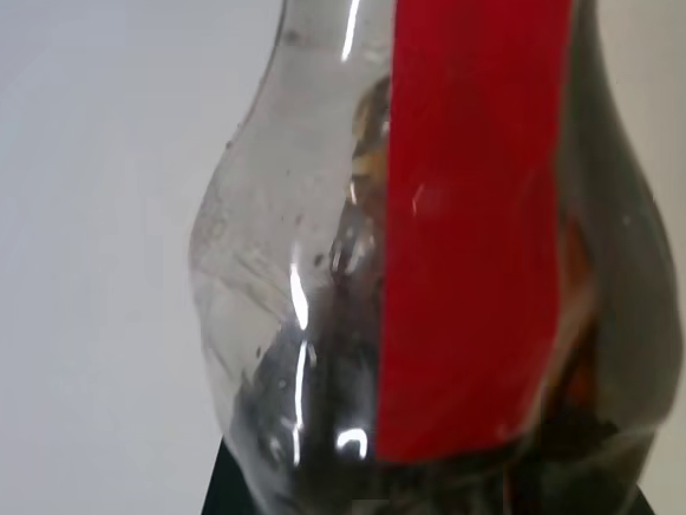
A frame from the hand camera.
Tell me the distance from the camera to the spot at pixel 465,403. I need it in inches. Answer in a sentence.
The range from the camera to the spot at pixel 465,403 is 3.2 in.
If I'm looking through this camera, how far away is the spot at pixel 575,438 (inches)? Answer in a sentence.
Looking through the camera, the spot at pixel 575,438 is about 2.5 in away.
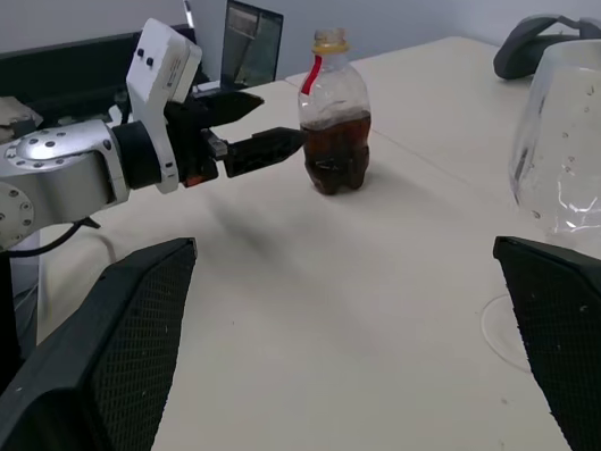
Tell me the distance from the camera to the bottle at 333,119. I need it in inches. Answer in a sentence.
The range from the camera to the bottle at 333,119 is 15.3 in.
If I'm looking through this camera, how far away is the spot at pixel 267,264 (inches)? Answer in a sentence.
Looking through the camera, the spot at pixel 267,264 is about 14.0 in away.
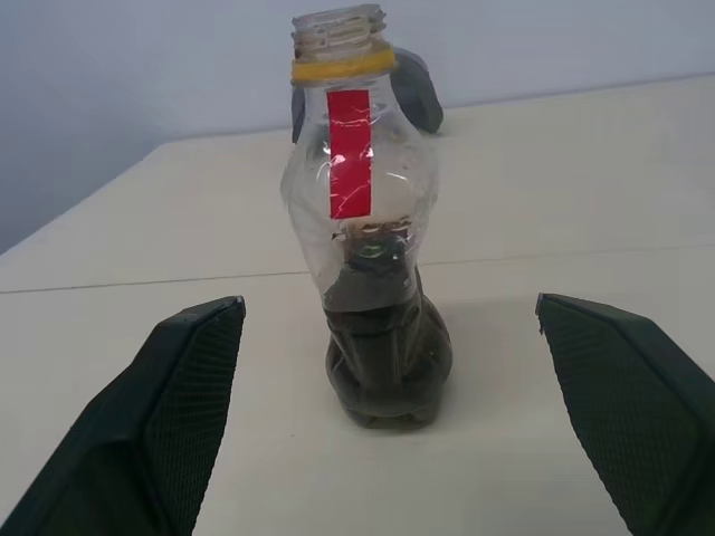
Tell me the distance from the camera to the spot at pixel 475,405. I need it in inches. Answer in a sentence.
The range from the camera to the spot at pixel 475,405 is 7.0 in.
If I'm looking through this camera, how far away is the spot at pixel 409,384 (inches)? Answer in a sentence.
Looking through the camera, the spot at pixel 409,384 is about 6.4 in away.
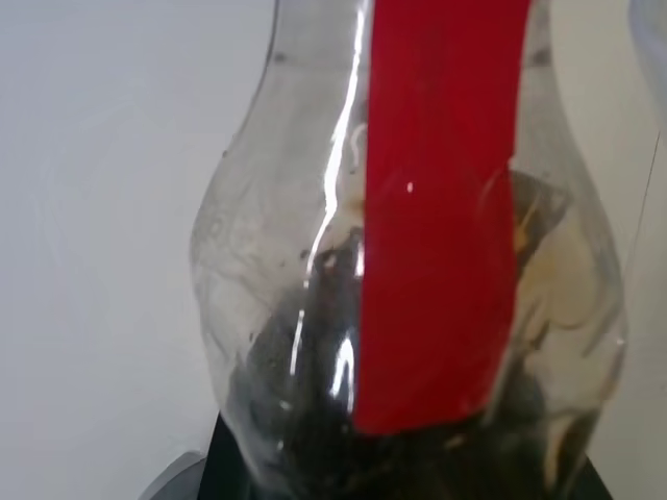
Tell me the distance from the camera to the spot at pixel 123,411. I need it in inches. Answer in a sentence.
The range from the camera to the spot at pixel 123,411 is 17.8 in.
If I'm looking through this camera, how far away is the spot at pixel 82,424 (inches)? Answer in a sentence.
Looking through the camera, the spot at pixel 82,424 is about 17.0 in away.
